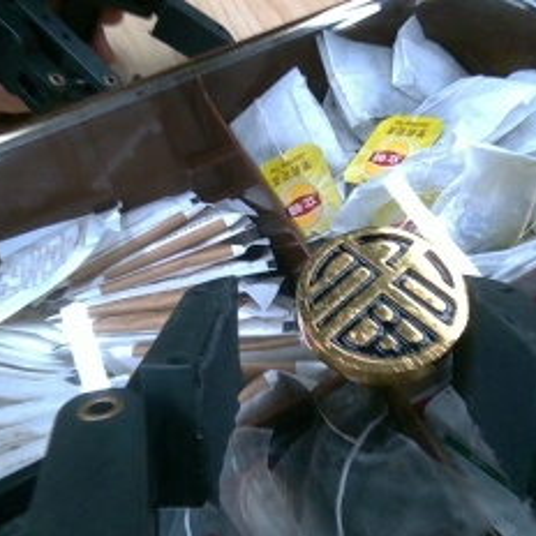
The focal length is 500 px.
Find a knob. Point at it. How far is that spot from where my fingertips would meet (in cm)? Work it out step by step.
Where the fingertips would meet: at (344, 306), depth ≈ 11.2 cm
Knob: at (382, 303), depth ≈ 9.2 cm
Ahead = object depth − fingertip depth = 9.2 − 11.2 = -2.0 cm
Right of the fingertips ≈ 0.5 cm
Down from the fingertips ≈ -0.2 cm
Total distance = √(ahead² + right² + down²) = √((-2.0)² + 0.5² + (-0.2)²) = 2.1 cm
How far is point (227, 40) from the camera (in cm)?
25.9
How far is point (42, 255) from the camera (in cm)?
16.9
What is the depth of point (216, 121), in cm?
19.2
